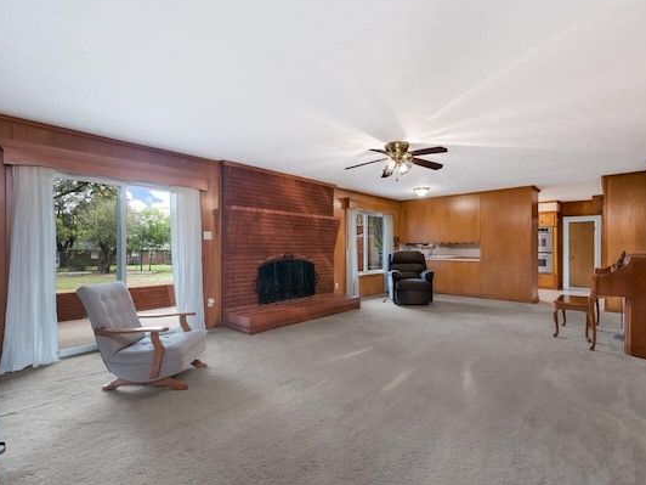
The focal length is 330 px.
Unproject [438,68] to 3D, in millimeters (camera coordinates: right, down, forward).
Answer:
(809, -1209, 2329)

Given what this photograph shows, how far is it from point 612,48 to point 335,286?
553cm

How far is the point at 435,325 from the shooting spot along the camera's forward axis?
5.00 meters

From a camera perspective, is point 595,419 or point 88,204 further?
point 88,204

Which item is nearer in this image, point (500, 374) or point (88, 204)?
point (500, 374)

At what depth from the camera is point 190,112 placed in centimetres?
315

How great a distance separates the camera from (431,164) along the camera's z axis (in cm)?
407

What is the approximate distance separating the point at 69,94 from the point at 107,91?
1.12ft

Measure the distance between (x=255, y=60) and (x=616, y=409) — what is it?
359 cm

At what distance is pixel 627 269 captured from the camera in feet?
11.7

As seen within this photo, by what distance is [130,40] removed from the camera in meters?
2.06

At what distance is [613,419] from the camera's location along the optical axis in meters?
2.29

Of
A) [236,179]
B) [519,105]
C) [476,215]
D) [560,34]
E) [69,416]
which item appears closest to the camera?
[560,34]

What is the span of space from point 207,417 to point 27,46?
270 centimetres

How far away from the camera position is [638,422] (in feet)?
7.42

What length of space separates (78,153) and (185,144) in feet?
3.60

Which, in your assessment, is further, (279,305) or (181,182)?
(279,305)

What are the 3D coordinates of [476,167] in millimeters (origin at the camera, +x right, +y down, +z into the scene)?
(2394, -1171, 5200)

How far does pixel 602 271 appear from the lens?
172 inches

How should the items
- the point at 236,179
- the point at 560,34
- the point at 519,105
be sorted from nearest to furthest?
the point at 560,34 → the point at 519,105 → the point at 236,179

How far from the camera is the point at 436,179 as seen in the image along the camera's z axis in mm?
6146

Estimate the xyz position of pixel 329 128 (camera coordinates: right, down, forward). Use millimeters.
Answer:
(72, -1199, 3518)

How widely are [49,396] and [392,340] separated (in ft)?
11.2
